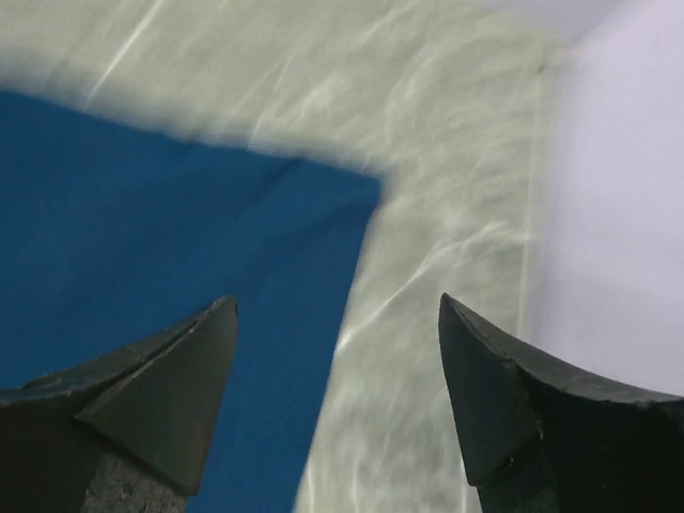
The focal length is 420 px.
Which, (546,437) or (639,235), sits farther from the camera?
(639,235)

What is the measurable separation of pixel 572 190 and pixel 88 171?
40.9 cm

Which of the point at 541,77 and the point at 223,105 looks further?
the point at 541,77

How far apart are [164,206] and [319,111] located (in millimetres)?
146

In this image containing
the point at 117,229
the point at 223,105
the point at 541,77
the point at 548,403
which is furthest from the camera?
the point at 541,77

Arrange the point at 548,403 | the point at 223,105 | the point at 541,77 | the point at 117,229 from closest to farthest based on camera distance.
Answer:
the point at 548,403
the point at 117,229
the point at 223,105
the point at 541,77

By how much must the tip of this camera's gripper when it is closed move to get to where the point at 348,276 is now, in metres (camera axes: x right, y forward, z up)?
(0.004, 0.188, 0.001)

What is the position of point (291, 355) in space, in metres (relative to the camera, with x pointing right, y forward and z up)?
(-0.045, 0.316, -0.076)

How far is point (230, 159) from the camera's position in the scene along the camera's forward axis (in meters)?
0.326

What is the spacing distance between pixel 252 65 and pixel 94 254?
0.191 metres

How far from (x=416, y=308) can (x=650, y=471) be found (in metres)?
0.300

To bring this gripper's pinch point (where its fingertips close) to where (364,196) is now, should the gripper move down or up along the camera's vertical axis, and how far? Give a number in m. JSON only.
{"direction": "up", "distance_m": 0.067}

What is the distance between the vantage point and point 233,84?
33.7cm

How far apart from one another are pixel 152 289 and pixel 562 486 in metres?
0.291

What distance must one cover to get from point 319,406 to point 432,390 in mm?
93

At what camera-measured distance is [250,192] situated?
0.324 m

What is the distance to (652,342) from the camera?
0.930 ft

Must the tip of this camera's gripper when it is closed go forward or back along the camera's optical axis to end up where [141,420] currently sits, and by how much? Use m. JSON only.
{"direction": "back", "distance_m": 0.066}

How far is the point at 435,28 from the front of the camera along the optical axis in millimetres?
391

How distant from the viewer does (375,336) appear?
0.335 m

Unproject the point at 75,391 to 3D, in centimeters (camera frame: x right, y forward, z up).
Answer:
(-4.5, 6.8, -2.2)

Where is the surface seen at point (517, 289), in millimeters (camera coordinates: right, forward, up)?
(148, 372, -31)

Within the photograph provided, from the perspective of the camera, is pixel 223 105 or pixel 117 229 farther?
pixel 223 105

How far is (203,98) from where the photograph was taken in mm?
330

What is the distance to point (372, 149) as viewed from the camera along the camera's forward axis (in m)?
0.358

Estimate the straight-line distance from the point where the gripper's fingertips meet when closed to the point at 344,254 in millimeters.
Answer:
190

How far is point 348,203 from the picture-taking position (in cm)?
34.3
